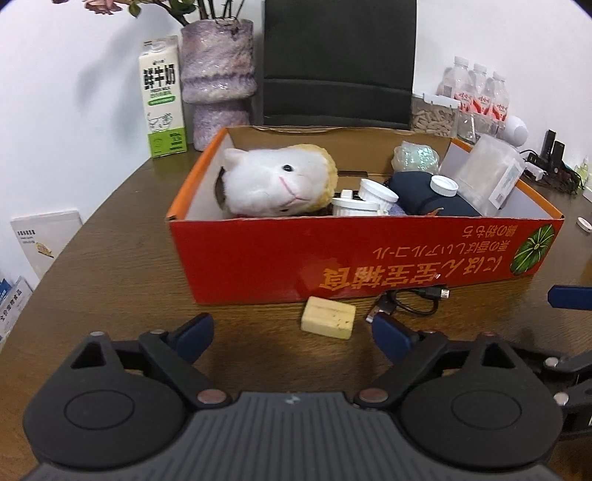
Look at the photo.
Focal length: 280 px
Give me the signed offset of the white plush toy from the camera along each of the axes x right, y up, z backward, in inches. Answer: [-0.7, 1.6, -6.6]
